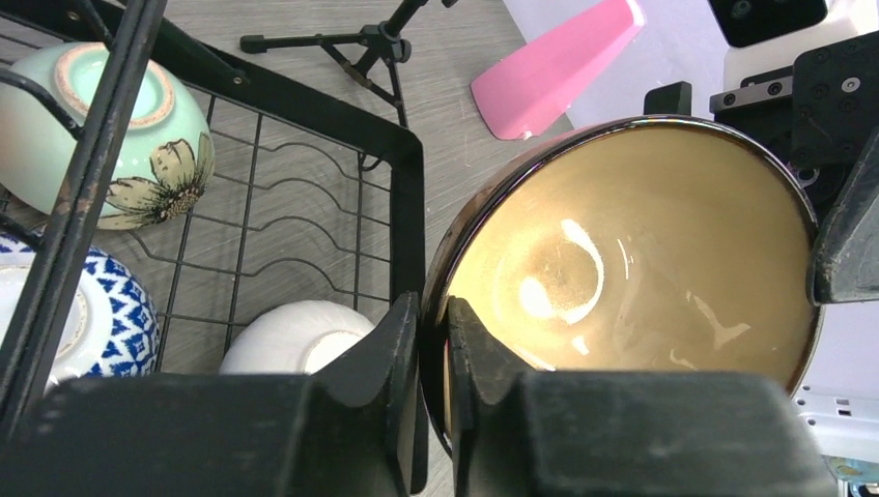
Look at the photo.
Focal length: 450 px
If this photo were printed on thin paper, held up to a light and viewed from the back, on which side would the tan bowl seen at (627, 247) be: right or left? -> Left.
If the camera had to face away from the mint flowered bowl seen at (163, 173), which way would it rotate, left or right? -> Right.
